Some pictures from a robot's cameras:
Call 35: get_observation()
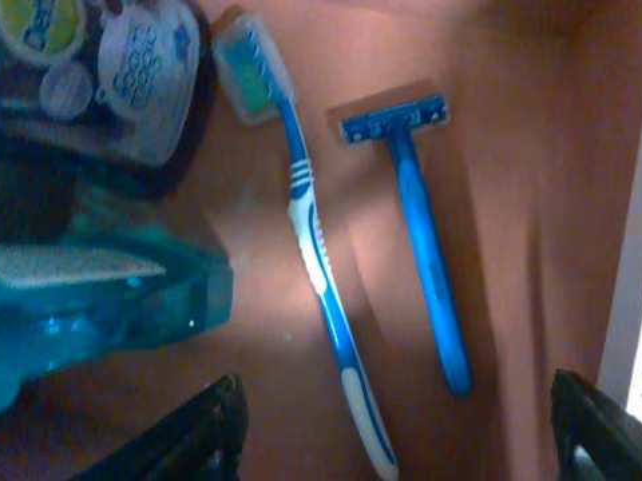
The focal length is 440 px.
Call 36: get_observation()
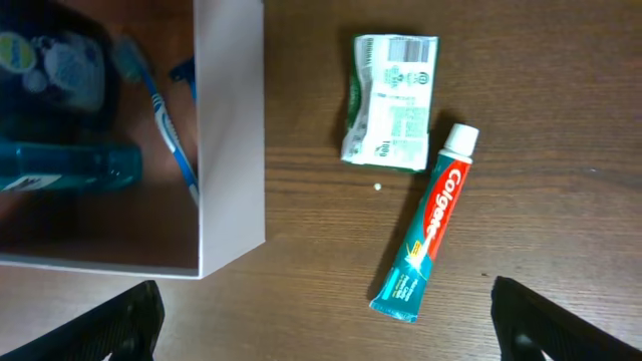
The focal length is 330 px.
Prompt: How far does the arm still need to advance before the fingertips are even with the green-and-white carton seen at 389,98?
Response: ~5.6 in.

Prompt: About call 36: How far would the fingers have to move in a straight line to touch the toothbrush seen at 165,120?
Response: ~9.5 in.

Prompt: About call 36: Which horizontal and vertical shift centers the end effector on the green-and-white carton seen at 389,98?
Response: 1.8 in right, then 1.2 in up.

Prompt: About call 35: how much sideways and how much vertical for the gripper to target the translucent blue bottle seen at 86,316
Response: 2.8 in left, then 0.5 in up.

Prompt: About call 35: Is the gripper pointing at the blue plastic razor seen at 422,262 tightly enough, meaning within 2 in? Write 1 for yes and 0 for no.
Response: 1

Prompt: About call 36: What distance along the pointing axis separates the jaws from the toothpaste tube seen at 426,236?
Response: ~4.5 in.

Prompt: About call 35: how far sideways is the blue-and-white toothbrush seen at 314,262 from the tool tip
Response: 1.2 in left.

